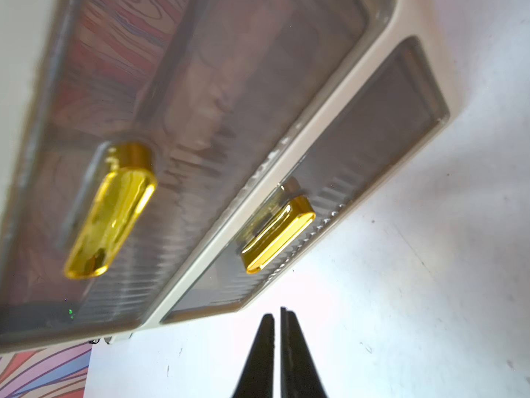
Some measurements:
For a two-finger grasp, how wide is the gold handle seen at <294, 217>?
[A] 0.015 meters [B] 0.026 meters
A
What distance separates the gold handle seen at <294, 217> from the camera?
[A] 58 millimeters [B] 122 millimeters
B
